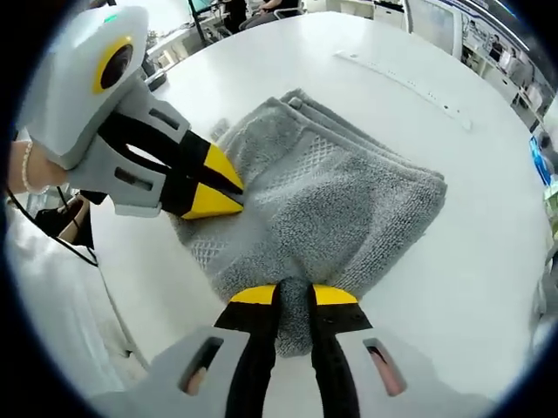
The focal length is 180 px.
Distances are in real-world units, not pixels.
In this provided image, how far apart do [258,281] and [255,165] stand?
96 mm

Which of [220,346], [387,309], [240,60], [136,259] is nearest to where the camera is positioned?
[220,346]

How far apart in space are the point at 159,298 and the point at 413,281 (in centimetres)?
24.3

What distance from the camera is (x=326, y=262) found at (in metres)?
0.115

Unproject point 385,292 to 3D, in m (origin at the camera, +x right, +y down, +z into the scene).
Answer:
(0.078, 0.072, 0.122)

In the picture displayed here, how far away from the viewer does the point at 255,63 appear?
28.0 cm

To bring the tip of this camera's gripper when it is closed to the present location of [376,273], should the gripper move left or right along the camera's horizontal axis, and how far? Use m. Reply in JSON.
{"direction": "right", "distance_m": 0.046}

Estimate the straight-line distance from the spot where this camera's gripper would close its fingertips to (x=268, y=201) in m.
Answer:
0.064

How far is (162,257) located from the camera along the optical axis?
0.154m

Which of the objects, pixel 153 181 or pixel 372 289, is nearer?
pixel 153 181

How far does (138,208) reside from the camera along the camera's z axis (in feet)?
0.265

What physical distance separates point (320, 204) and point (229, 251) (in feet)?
0.242

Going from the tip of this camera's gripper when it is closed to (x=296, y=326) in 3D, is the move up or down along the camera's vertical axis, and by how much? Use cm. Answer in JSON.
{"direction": "down", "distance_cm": 2.7}

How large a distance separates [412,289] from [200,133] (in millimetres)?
294

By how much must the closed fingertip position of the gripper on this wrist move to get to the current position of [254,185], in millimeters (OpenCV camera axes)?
(-40, -71, 25)

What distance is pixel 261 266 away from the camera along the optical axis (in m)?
0.121

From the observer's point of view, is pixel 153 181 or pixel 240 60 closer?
pixel 153 181

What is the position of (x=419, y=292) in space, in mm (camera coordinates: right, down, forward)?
(113, 76, 116)

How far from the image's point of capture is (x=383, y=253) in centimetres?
10.5

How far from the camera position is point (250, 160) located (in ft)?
0.520

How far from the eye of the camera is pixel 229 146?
0.533 feet

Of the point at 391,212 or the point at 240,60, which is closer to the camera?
the point at 391,212

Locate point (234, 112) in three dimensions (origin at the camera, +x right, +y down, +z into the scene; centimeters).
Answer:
(-7.2, -12.2, 21.9)

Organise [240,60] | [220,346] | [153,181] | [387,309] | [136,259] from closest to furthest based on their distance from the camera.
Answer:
[220,346] < [153,181] < [387,309] < [136,259] < [240,60]

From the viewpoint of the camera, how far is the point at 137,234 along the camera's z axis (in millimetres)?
168

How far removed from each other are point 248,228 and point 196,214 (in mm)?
40

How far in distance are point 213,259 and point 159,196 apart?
0.207 feet
